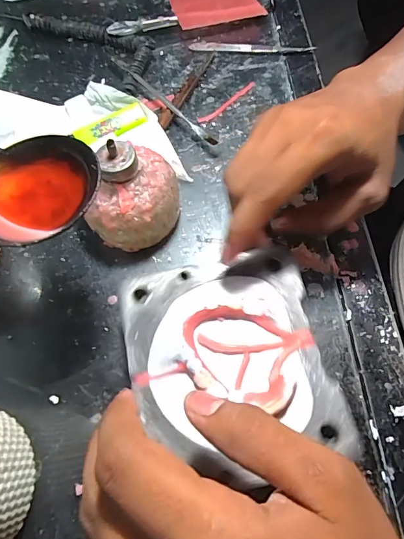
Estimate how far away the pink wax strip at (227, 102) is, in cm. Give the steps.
Opposite edges: (200, 123), (255, 84)
Physical size ≈ 6.8 cm
Apparent size = √((255 - 200)² + (123 - 84)²) = 67 px
Focal length ≈ 370 px
Depth = focal length × physical size / apparent size = 370 × 6.8 / 67 = 37.6 cm
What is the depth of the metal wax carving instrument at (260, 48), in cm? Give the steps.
Opposite edges: (188, 46), (313, 51)
Physical size ≈ 13.9 cm
Apparent size = √((313 - 188)² + (51 - 46)²) = 125 px
Depth = focal length × physical size / apparent size = 370 × 13.9 / 125 = 41.1 cm
